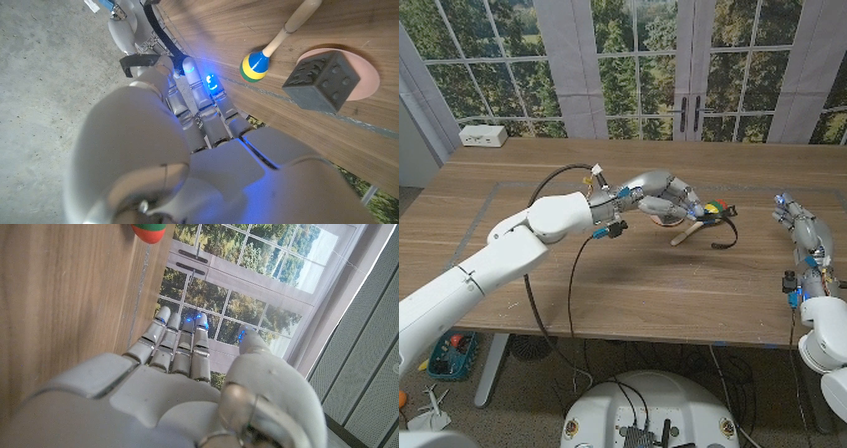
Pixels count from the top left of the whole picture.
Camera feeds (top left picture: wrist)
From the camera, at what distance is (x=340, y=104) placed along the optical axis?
0.19m

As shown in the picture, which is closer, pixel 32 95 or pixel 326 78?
pixel 326 78

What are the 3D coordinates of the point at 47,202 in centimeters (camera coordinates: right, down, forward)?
(-82.3, 44.3, 77.1)

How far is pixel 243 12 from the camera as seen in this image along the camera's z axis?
0.25 metres

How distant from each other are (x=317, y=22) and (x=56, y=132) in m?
0.99

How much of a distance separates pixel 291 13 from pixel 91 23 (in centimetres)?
75.1

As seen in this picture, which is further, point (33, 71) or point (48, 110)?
point (48, 110)

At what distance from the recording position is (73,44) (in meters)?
0.60

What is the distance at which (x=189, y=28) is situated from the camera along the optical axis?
0.46 m

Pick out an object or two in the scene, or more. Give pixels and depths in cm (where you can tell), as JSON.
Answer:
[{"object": "planks", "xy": [230, 31], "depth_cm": 31.5}, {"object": "round pink disc", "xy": [368, 73]}, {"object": "die", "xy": [322, 79], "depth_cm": 17.8}]

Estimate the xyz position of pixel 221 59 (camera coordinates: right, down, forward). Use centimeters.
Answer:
(8.1, -17.0, 45.8)

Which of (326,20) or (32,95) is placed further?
(32,95)

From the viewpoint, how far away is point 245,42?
1.006 feet

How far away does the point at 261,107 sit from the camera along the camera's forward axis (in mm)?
525

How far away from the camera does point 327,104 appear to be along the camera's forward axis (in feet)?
0.60

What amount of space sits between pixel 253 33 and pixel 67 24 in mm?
730

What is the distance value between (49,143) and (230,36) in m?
0.92

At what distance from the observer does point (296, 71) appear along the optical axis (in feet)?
0.71
